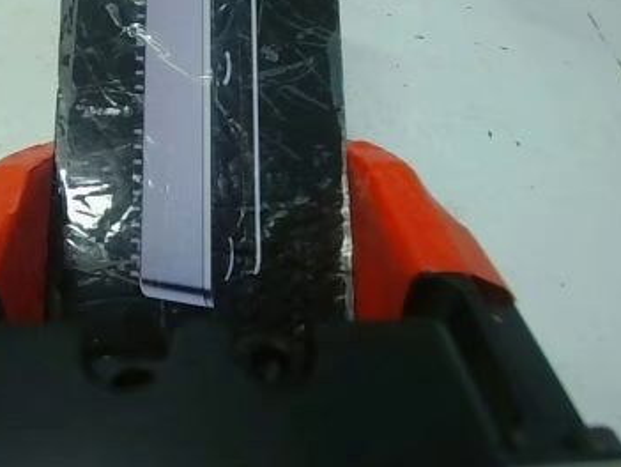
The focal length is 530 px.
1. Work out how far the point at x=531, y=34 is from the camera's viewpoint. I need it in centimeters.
24.4 cm.
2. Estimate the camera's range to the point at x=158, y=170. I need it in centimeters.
10.2 cm.
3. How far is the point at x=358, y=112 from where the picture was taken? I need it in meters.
0.179 m.
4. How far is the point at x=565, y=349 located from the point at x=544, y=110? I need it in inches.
3.8 in.
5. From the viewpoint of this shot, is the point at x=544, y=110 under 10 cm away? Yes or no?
No.
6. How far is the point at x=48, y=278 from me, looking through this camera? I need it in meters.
0.094 m.
